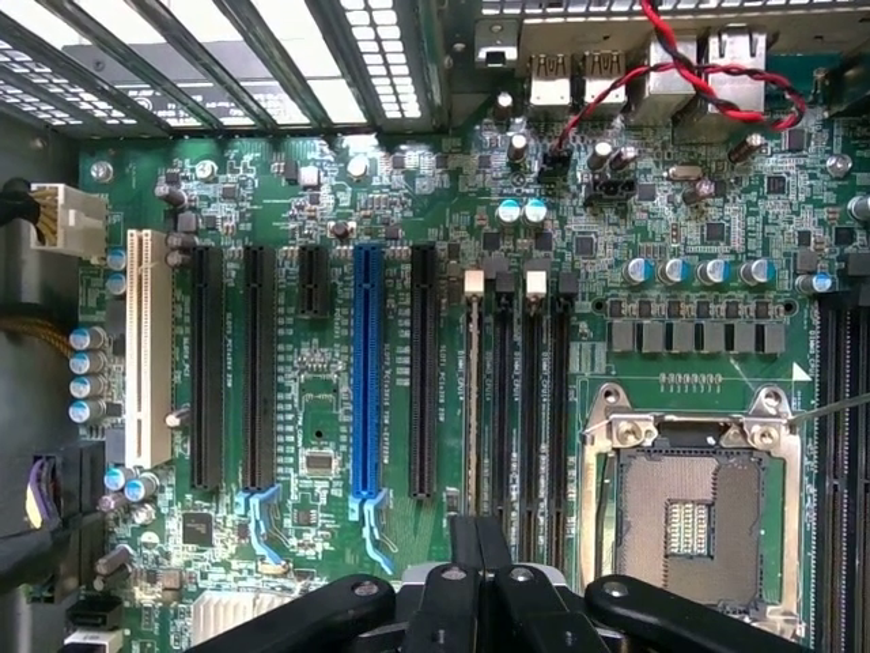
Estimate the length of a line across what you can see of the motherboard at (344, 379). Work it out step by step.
True size ≈ 27.1 cm
Edges: (79, 384), (823, 372)
Size in pixels = √((823 - 79)² + (384 - 372)²) = 744 px
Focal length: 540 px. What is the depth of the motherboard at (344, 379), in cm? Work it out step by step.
Depth = focal length · true size / size in pixels = 540 · 27.1 / 744 = 19.7 cm
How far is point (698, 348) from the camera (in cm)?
18.7
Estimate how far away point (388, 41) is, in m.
0.14
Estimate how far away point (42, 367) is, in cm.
19.5
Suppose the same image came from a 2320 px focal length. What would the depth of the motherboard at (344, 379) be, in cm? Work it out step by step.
Depth = focal length · true size / size in pixels = 2320 · 27.1 / 744 = 84.5 cm
